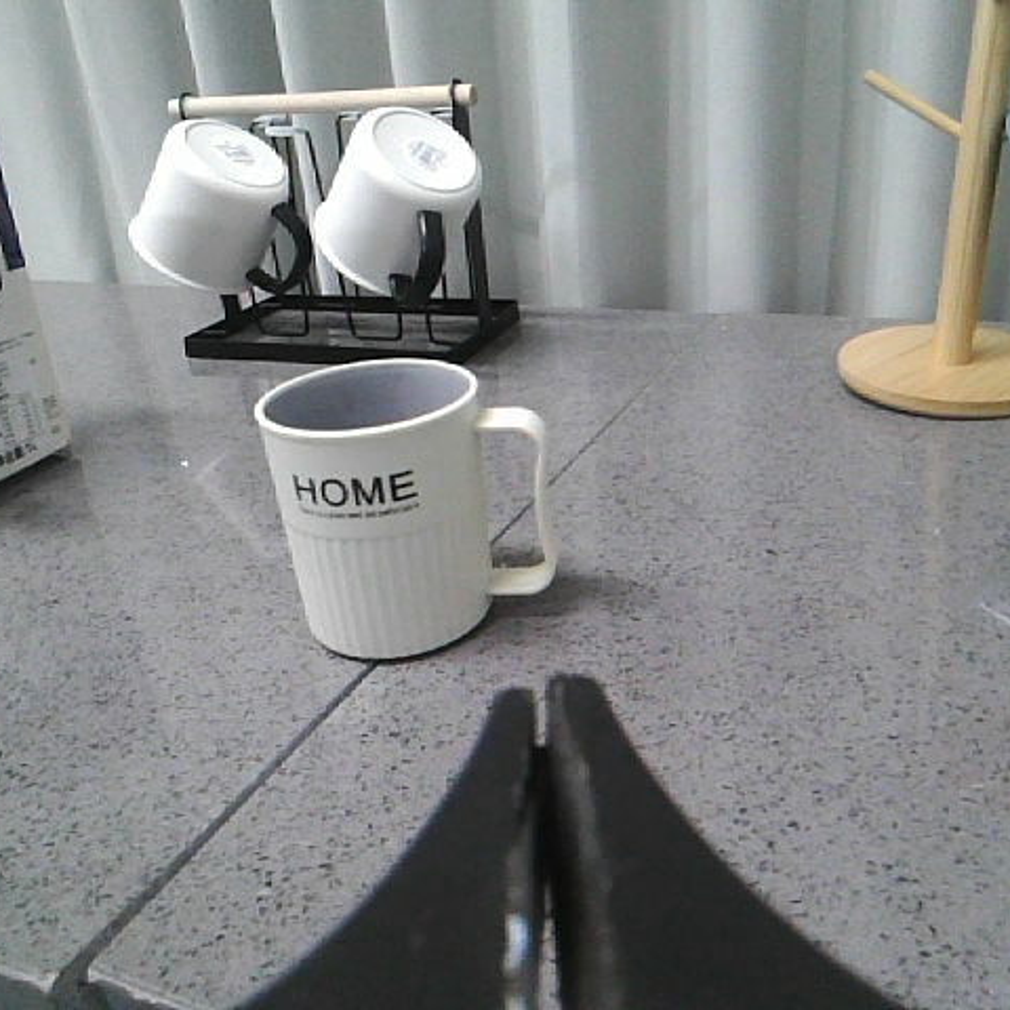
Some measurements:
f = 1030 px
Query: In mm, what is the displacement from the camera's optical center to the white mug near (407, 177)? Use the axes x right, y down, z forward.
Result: (-78, -180, 619)
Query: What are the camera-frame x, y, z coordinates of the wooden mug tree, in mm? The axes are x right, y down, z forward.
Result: (241, -66, 604)
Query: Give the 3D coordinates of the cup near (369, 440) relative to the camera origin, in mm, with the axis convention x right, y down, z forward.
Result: (-58, -14, 354)
